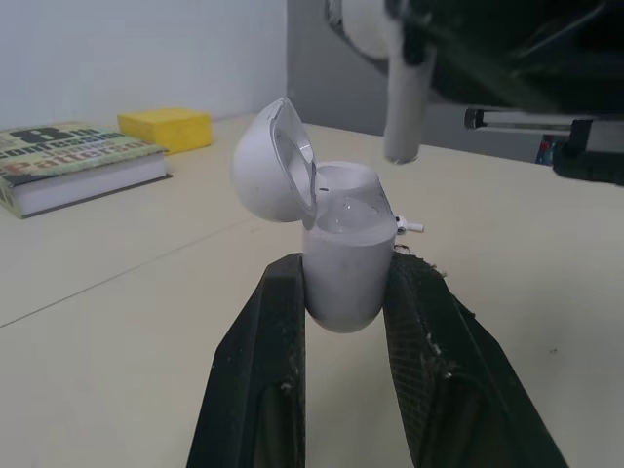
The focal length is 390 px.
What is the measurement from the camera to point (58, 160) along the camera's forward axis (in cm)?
42.1

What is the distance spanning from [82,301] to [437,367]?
262 mm

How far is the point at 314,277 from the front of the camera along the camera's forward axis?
0.277 feet

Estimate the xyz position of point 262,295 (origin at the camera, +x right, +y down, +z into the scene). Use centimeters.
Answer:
(-1.0, 1.2, 7.5)

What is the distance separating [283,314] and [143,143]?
1.588 feet

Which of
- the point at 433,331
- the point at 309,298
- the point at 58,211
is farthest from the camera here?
the point at 58,211

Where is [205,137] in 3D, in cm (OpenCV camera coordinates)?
(-17.1, -15.3, 61.4)

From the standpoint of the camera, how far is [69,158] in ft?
1.409

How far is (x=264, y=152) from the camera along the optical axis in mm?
70

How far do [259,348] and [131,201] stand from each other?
40.0cm

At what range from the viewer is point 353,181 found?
0.085m

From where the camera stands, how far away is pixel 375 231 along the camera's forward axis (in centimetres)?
8.0

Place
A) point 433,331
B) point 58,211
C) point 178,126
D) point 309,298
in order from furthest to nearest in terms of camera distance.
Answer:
point 178,126, point 58,211, point 309,298, point 433,331

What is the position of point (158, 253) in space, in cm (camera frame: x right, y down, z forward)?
(-12.6, 1.6, 31.4)

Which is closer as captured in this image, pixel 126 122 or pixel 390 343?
pixel 390 343

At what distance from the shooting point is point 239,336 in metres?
0.068

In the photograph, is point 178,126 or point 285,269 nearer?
point 285,269

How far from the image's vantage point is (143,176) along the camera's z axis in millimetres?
464

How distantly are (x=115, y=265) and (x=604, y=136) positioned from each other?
1.005ft

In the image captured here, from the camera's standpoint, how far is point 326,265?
81mm

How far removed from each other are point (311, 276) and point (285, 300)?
0.013 metres

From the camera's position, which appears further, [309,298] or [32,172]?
[32,172]

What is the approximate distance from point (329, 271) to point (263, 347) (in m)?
0.024
